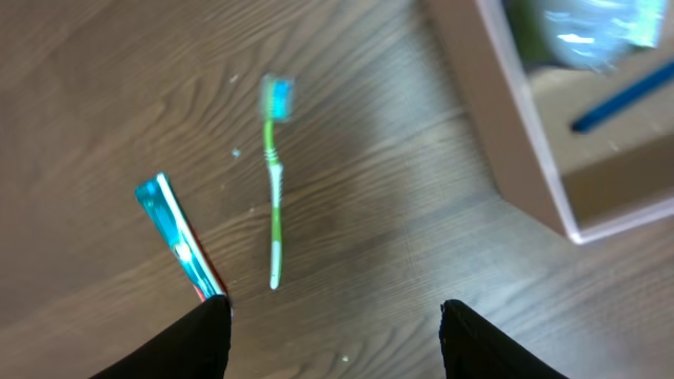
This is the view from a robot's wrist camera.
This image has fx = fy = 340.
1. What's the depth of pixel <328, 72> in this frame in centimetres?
28.6 centimetres.
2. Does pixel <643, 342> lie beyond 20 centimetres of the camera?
Yes.
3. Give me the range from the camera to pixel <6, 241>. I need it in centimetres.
35.1 centimetres.
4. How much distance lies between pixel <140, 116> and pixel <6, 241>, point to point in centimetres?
20.7 centimetres.
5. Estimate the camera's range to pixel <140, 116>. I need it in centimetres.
31.0 centimetres.
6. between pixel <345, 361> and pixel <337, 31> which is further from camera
Pixel <345, 361>.
